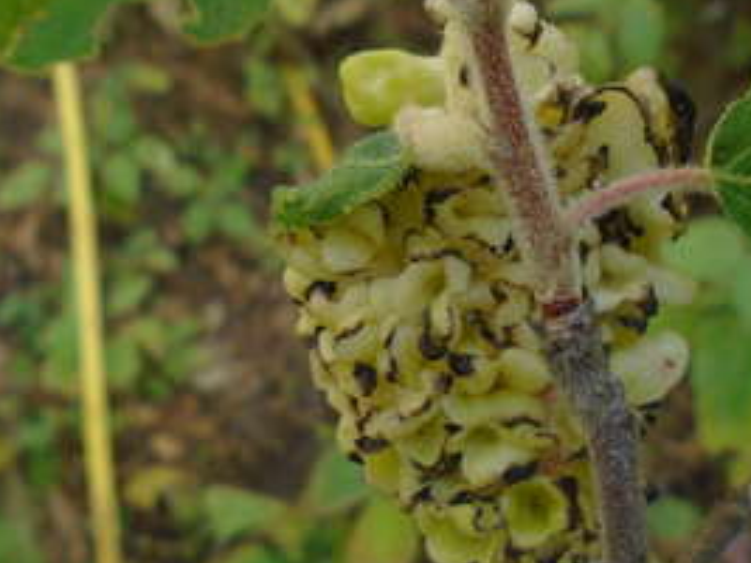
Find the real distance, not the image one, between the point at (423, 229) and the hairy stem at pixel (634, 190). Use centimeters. 2.5 cm
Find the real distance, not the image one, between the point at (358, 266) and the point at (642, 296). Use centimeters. 3.2 cm
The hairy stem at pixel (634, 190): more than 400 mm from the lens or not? No
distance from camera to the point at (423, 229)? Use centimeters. 21.3 cm
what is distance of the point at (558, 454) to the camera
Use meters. 0.221 m
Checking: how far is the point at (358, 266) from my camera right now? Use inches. 8.3 in
